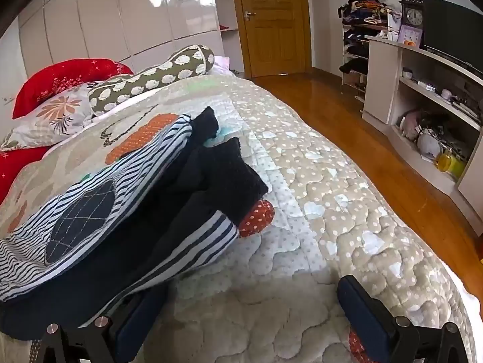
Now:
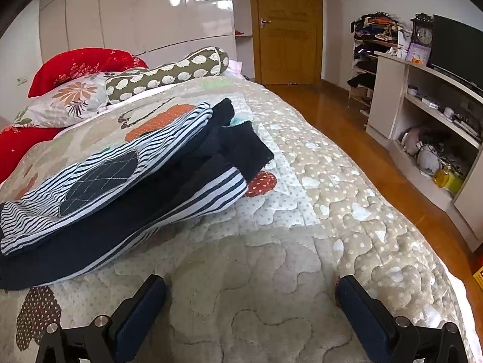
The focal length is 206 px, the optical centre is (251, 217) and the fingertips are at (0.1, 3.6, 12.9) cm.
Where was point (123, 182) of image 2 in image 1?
[101, 225]
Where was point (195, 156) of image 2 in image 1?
[175, 190]
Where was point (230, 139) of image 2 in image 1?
[213, 168]
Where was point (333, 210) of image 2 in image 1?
[341, 247]
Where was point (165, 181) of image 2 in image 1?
[144, 222]
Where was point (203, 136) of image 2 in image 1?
[183, 161]
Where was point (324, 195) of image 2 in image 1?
[331, 226]
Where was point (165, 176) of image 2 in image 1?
[143, 216]
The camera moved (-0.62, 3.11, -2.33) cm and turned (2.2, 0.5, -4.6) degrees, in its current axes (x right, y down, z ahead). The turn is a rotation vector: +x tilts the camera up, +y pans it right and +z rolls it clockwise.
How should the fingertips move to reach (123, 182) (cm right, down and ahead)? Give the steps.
Same point in image 1: (101, 225)
Lens distortion: too large to triangulate
Estimated depth ~ 14.7 cm
Right of the camera ~ -10.8 cm
Down from the camera ~ -2.9 cm
Offset = (right, down, depth) - fingertips = (-10.8, -2.9, 14.7) - (0.1, 3.6, 12.9) = (-10.9, -6.5, 1.8) cm
Between the fingers? no
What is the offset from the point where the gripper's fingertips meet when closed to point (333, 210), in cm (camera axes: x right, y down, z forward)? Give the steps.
Same point in image 1: (341, 247)
Lens distortion: small
Without the rotation = (341, 247) rotated by (-2.2, -0.5, 4.6) degrees = (336, 262)
Parallax in y = 262 - 210 = 52 px
Pixels from centre = 262 - 217 = 45 px
Depth = (focal length * move down - pixels from centre * move ahead) / parallax = (206 * 3.11 - 45 * (-2.33)) / 52 = (640.66 - (-104.85)) / 52 = 745.51 / 52 = 14.3 cm
Right of the camera ~ 6.0 cm
Down from the camera ~ -0.5 cm
Offset = (right, down, depth) - fingertips = (6.0, -0.5, 14.3) - (0.1, 3.6, 12.9) = (5.9, -4.1, 1.4) cm
Between the fingers? no
